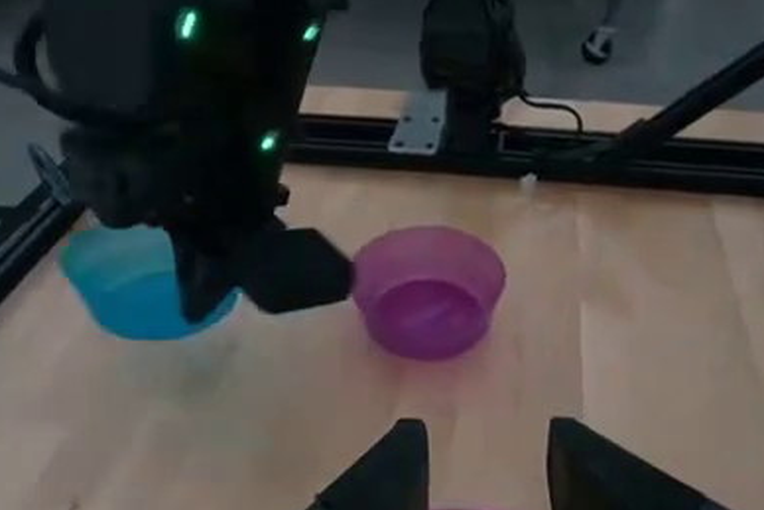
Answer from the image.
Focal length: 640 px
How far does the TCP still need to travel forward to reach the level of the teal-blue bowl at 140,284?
around 30.2 cm
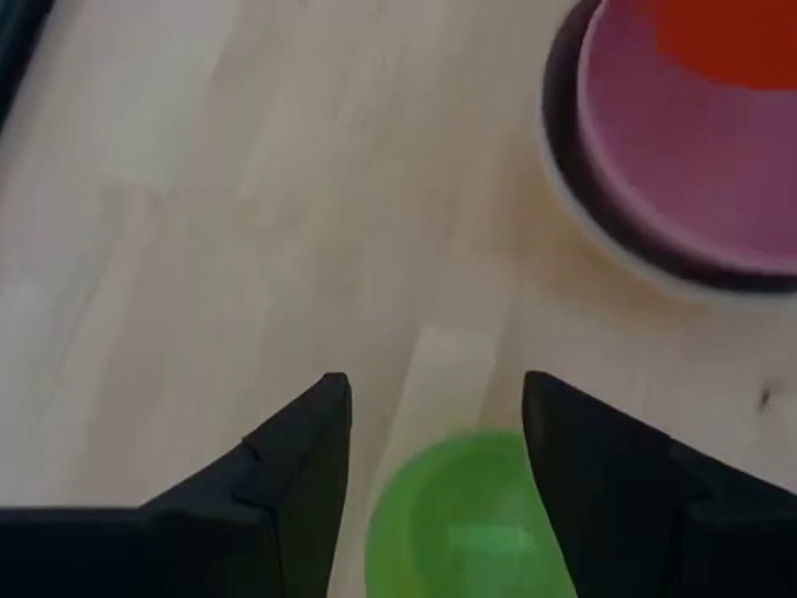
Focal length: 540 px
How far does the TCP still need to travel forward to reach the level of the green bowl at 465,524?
around 13.3 cm
